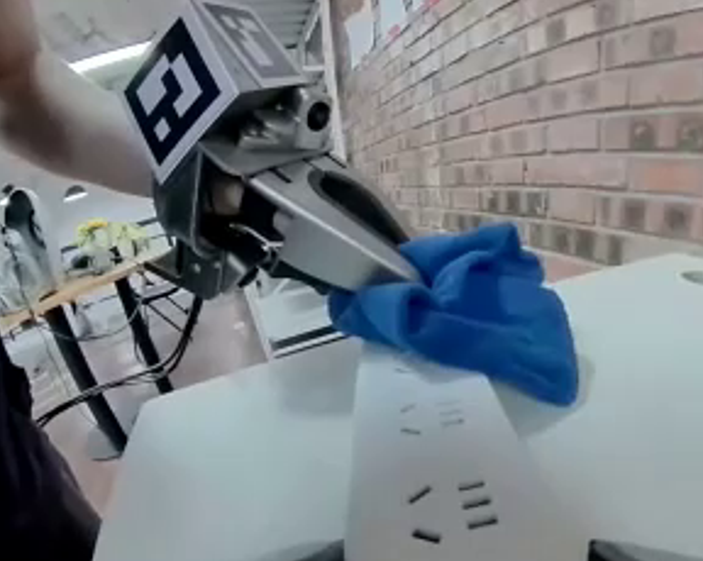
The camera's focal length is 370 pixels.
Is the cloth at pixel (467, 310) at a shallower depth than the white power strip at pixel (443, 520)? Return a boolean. false
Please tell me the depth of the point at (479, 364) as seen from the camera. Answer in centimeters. 15.5
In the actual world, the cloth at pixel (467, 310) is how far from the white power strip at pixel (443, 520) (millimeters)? 104
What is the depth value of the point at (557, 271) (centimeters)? 61.8
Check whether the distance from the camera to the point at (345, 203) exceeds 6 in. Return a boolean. true
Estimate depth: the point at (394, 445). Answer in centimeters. 10.6
